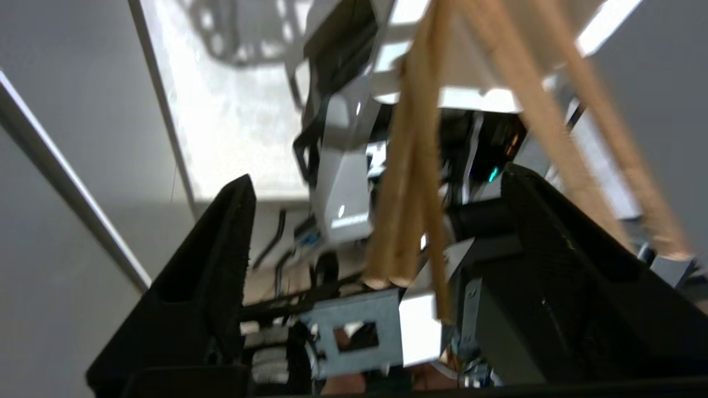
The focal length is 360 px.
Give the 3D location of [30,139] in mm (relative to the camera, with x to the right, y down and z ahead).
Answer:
(-262, -53, 293)

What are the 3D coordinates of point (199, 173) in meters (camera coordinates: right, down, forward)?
(-0.420, -0.081, 0.988)

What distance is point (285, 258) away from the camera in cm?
149.9

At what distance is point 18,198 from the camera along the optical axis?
0.903 feet

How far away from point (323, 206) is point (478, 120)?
363 millimetres

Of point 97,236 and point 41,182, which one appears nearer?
point 41,182

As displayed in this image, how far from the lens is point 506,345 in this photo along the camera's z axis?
0.372 m

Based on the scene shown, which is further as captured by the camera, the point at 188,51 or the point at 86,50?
the point at 188,51

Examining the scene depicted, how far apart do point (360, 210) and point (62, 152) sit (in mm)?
558

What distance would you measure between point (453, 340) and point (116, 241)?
1.502ft

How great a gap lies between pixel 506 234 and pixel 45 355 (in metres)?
0.490

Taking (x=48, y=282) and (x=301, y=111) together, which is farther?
(x=301, y=111)

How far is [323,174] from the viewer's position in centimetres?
71.3

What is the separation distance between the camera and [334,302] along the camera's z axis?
0.404m

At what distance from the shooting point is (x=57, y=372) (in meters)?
0.321

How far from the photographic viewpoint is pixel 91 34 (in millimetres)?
407

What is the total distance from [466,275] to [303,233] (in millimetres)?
957

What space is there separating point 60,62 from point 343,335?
405 millimetres

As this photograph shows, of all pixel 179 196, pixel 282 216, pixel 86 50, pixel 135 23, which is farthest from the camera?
pixel 282 216

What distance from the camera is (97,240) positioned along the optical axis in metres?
0.406

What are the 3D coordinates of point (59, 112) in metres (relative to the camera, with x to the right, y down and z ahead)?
(-0.273, -0.085, 0.334)

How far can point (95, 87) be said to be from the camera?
414mm

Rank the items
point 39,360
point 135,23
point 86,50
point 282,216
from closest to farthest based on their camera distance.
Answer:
point 39,360, point 86,50, point 135,23, point 282,216
